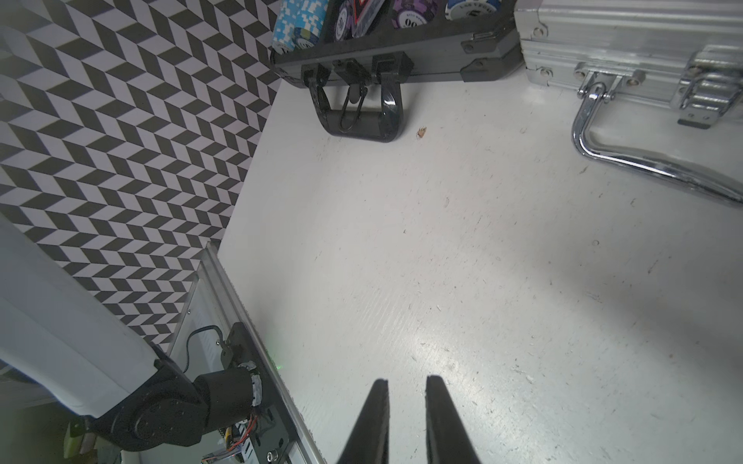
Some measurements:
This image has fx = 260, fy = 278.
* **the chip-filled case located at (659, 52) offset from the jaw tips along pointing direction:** 90 millimetres
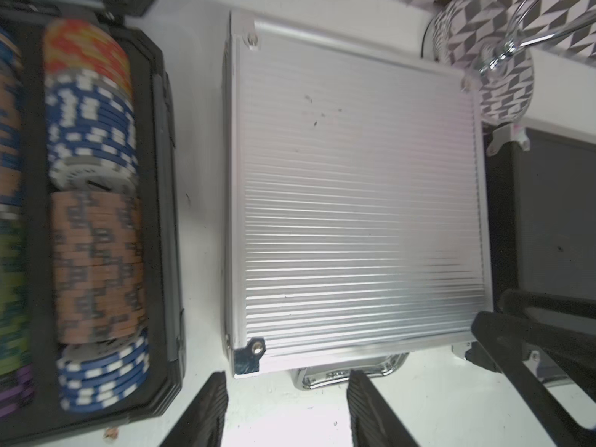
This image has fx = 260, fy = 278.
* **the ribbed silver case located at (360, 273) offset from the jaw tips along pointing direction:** 73 millimetres
